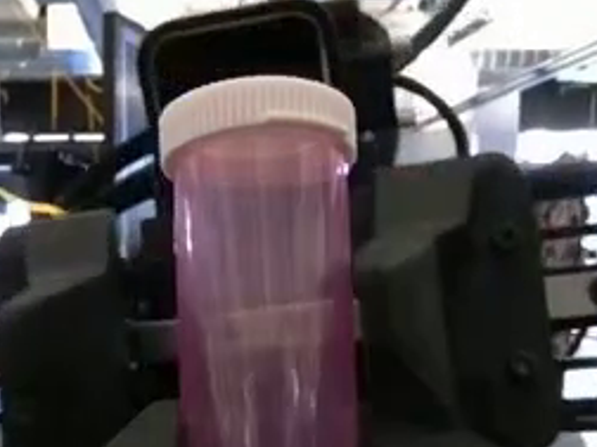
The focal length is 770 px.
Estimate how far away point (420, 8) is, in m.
4.712
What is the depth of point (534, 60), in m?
5.248
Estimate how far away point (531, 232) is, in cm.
15.4
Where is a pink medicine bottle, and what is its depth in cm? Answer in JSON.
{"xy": [259, 131], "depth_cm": 10.0}
